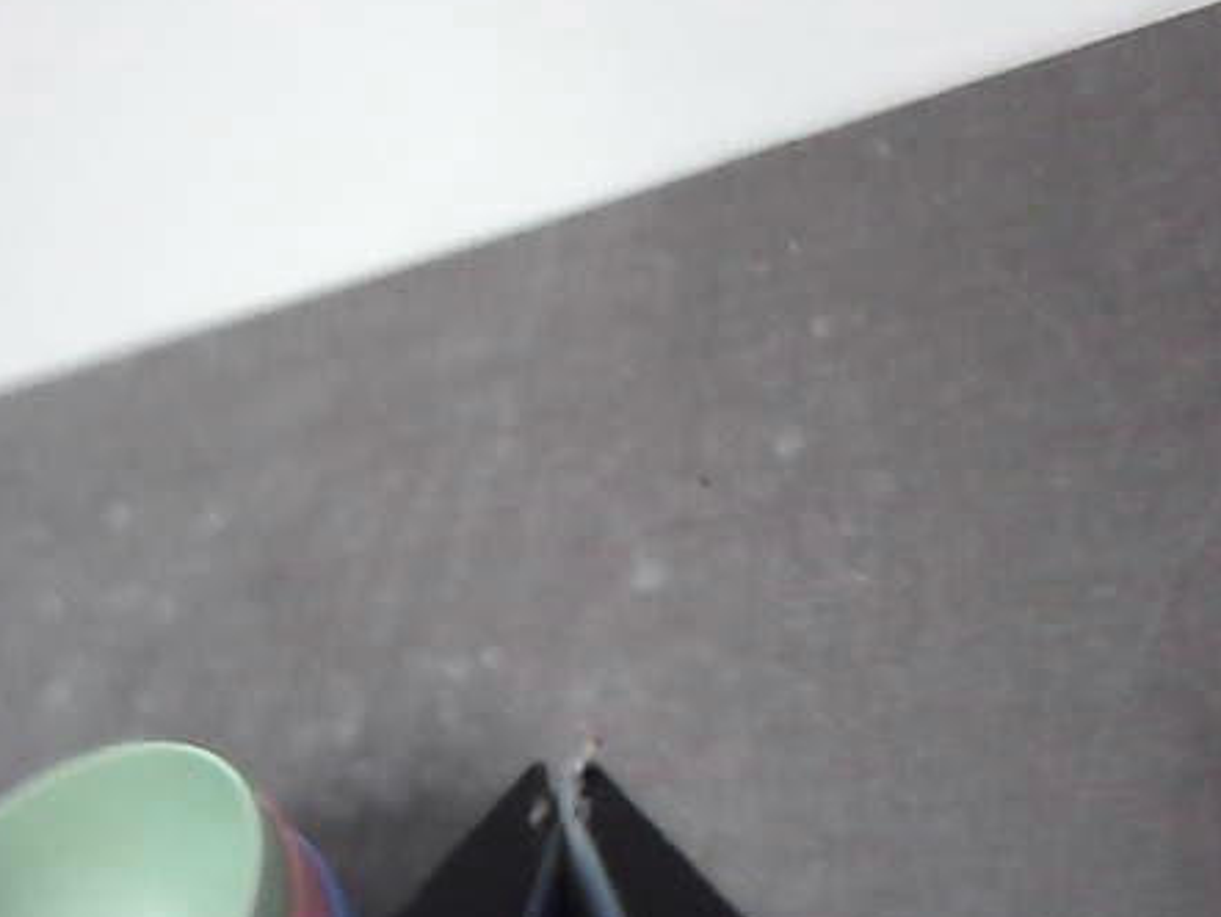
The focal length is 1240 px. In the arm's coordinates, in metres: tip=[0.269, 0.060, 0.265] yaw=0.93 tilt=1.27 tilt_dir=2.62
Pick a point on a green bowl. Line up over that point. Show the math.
Green bowl: pixel (114, 896)
Going straight down, the gripper lands: below the picture
Error right in the picture ~ -0.245 m
Error up in the picture ~ 0.179 m
Picture right, in the arm's axes = (cos(yaw), sin(yaw)) = (cos(0.93), sin(0.93)) = (0.598, 0.802)
Picture up, in the arm's axes = (-sin(yaw), cos(yaw)) = (-0.802, 0.598)
Move = error right * picture right + error up * picture up = -0.245 * (0.598, 0.802) + 0.179 * (-0.802, 0.598) = (-0.290, -0.089) m
New position = tip + move = (0.269, 0.060) + (-0.290, -0.089) = (-0.021, -0.029) m
Length of the move = sqrt((-0.290)**2 + (-0.089)**2) = 0.303 m
Lined up before the move (within 0.02 m)? 0.303 >= 0.02, so no
